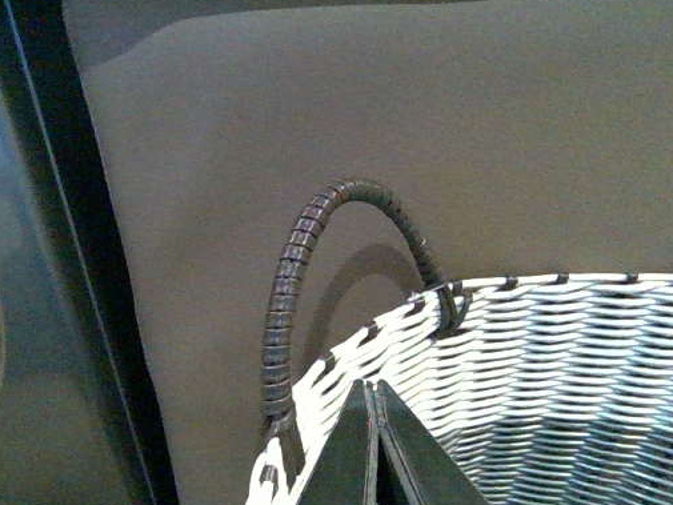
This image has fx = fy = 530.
Operator: is there a dark wrapped handle here
Robot: Yes.
